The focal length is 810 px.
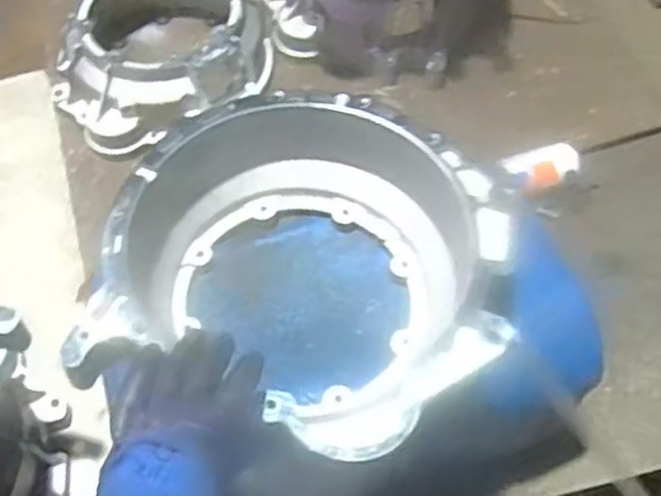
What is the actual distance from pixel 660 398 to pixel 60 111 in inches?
35.02

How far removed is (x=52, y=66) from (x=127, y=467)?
871 millimetres

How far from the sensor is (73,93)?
112.3 centimetres

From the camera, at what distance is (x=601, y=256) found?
1064 millimetres

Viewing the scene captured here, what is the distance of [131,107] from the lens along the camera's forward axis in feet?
3.52

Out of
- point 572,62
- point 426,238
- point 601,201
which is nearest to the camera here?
point 426,238

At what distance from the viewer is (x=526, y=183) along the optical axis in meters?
1.05

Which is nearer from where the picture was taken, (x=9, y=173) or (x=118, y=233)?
(x=118, y=233)

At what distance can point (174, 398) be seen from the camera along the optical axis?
538mm

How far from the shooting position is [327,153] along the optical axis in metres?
0.74

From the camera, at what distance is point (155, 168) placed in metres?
0.70

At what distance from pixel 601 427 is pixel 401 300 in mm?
359

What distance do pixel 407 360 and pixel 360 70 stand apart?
0.62 meters

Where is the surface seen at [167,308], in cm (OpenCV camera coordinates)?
(-15.0, 5.6, 73.1)

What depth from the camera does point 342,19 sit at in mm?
1185

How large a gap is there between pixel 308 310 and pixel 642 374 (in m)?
0.46

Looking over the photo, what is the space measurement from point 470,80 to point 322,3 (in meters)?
0.25

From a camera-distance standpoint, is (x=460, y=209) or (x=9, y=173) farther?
(x=9, y=173)

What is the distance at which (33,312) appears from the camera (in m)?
0.98

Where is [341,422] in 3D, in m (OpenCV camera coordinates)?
(0.007, 0.129, 0.605)

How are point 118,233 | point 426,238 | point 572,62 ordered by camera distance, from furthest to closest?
point 572,62 → point 426,238 → point 118,233

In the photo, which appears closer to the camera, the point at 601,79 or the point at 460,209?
the point at 460,209

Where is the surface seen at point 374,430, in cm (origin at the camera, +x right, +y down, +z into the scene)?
(3.1, 13.3, 60.2)
